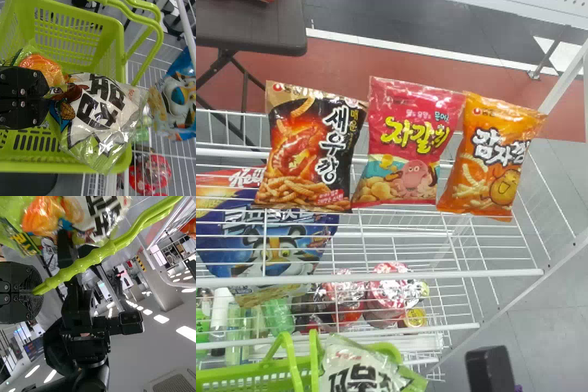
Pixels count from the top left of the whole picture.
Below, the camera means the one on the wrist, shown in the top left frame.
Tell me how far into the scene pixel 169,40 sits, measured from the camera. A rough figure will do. The depth is 195 centimetres.
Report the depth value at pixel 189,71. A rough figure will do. Close to 42 centimetres.
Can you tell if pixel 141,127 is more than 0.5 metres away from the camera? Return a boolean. True
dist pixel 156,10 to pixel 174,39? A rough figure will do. My estimate is 205 centimetres.
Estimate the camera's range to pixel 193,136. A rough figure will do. Approximately 42 centimetres.
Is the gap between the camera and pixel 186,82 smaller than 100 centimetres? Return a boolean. True
